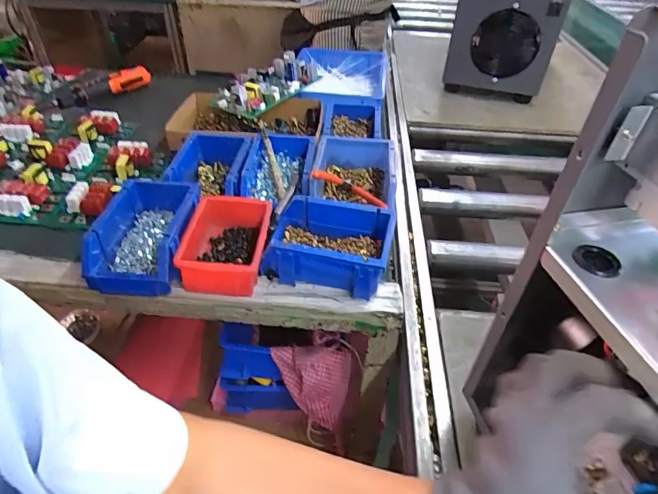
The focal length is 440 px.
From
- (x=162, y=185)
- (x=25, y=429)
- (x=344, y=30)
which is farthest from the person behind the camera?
(x=344, y=30)

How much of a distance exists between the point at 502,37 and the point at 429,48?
1.580 ft

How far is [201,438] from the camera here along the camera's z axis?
0.325 meters

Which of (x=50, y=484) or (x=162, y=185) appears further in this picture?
(x=162, y=185)

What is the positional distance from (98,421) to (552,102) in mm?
1323

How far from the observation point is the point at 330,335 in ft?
2.220

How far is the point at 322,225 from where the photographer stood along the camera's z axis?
1.953 ft

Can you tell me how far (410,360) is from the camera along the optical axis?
51.0 centimetres

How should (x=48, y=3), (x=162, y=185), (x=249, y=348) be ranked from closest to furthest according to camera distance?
1. (x=162, y=185)
2. (x=249, y=348)
3. (x=48, y=3)

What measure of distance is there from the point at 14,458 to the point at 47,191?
1.829 ft

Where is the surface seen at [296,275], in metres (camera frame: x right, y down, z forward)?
(-0.042, 0.037, 0.563)

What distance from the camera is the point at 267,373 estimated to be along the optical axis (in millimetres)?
716

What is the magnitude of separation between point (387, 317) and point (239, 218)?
0.256m

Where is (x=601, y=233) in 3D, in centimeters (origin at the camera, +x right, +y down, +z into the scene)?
(20.3, -1.0, 32.4)

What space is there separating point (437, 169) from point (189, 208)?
1.828ft

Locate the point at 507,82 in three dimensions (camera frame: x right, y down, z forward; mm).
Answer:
(436, -402, 1062)

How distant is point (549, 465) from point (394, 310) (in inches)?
12.11

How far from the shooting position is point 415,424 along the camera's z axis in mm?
459

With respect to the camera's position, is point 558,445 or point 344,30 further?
point 344,30

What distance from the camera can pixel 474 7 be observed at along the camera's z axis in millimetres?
994

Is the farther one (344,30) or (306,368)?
(344,30)

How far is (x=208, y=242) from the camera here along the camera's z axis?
0.613 meters

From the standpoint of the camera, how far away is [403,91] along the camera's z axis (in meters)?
1.187
